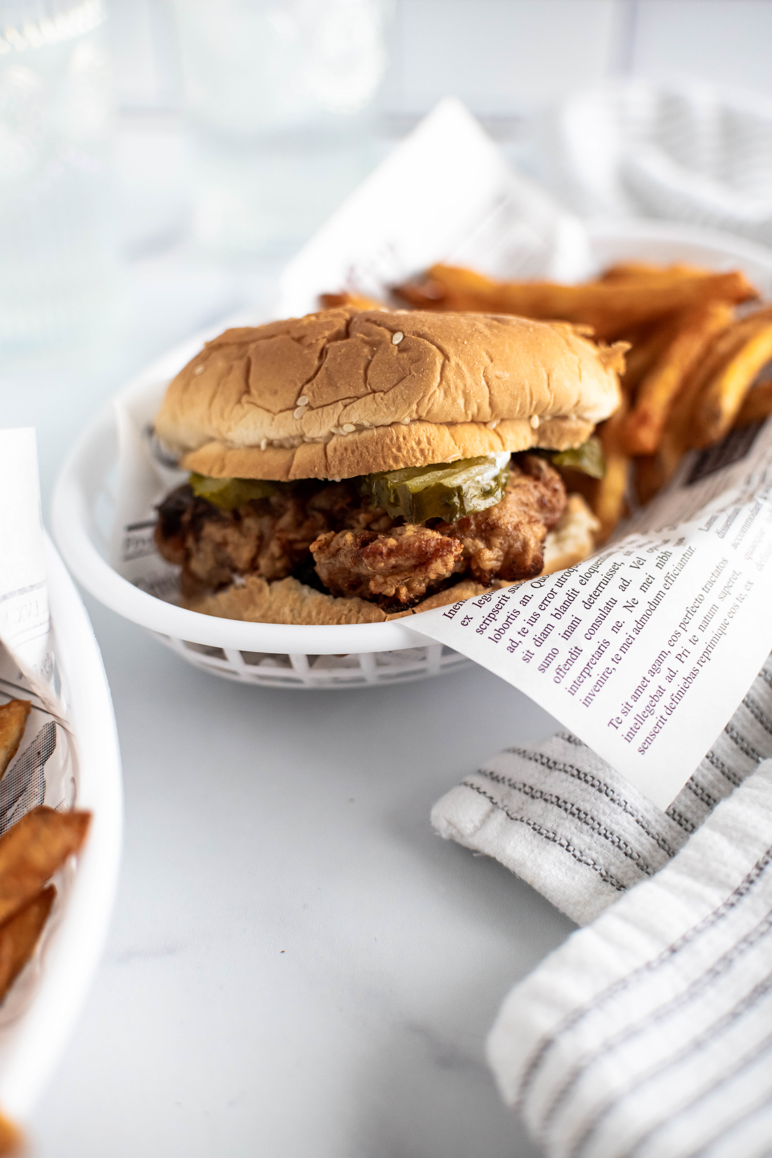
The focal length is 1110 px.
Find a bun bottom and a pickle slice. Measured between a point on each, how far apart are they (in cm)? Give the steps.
Bun bottom: at (360, 609), depth ≈ 26.1 cm
Pickle slice: at (440, 488), depth ≈ 25.8 cm
Offset in the image plane ≈ 3.4 cm
Depth offset = 26.1 - 25.8 = 0.3 cm
Distance = √(offset in the image plane² + depth offset²) = √(3.4² + 0.3²) = 3.4 cm
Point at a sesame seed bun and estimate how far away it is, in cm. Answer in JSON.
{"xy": [384, 392], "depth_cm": 25.6}
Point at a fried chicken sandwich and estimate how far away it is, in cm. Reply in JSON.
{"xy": [377, 461], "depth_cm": 25.4}
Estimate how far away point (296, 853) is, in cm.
24.7
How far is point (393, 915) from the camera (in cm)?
23.3
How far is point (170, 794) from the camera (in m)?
0.263
